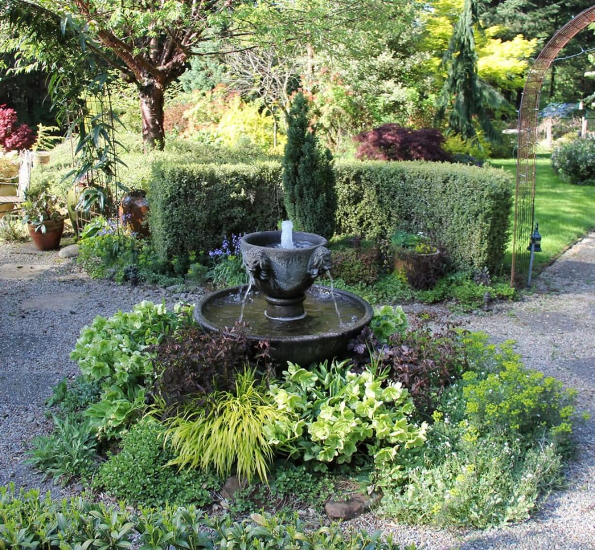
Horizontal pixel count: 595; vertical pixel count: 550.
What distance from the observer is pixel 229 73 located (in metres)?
17.2

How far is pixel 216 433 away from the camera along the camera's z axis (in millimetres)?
3506

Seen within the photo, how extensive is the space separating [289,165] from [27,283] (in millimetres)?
3652

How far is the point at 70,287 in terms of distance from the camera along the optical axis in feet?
24.8

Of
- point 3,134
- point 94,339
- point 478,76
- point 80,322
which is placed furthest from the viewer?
point 478,76

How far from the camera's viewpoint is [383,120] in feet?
52.0

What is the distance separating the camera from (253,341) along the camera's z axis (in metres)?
4.00

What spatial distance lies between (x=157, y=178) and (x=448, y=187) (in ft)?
11.9

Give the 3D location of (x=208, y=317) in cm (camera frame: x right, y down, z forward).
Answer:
(-68, 33, 464)

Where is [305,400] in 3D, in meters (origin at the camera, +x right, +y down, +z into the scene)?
(0.05, 0.78, 3.74)

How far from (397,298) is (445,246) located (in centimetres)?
100

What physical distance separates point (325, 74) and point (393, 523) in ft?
44.0

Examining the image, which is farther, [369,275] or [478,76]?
[478,76]

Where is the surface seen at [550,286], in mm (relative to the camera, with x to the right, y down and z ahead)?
(3193, 144, 7625)

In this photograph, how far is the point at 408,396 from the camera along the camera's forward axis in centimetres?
390

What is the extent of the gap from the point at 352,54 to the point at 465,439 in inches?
456

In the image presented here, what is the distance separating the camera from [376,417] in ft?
11.7

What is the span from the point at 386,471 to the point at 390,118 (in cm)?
1379

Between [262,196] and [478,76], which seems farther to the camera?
[478,76]

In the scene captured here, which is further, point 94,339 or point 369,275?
point 369,275

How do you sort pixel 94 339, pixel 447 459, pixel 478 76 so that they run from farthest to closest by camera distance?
pixel 478 76, pixel 94 339, pixel 447 459

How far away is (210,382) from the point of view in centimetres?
380

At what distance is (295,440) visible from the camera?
3.60 metres
